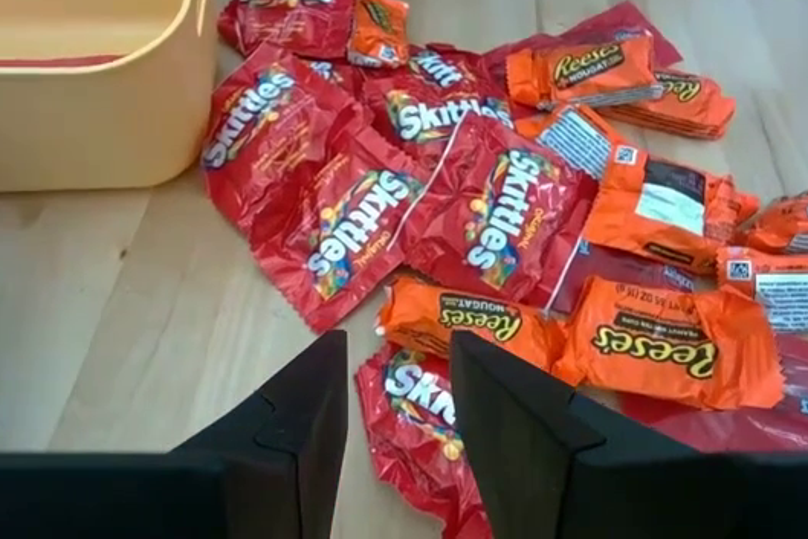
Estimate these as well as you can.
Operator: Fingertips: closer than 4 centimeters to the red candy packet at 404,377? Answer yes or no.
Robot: No
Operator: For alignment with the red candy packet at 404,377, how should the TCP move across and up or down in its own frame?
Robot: Right: 0.5 centimeters, down: 4.5 centimeters
